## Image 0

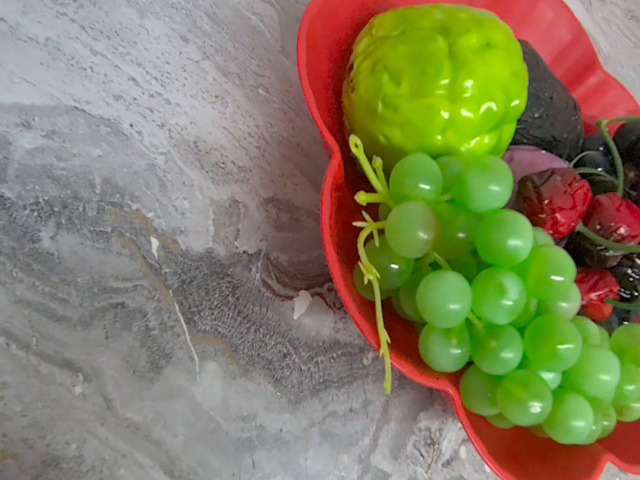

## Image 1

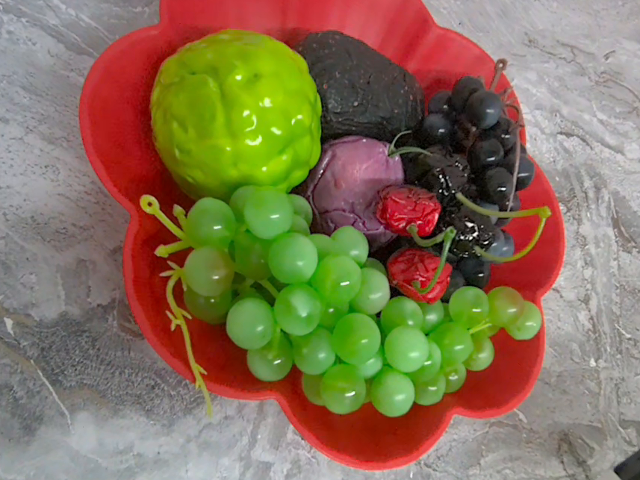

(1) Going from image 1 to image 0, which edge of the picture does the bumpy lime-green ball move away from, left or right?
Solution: left
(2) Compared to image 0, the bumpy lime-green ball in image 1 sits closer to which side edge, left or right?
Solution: left
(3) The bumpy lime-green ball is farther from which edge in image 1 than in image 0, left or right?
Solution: right
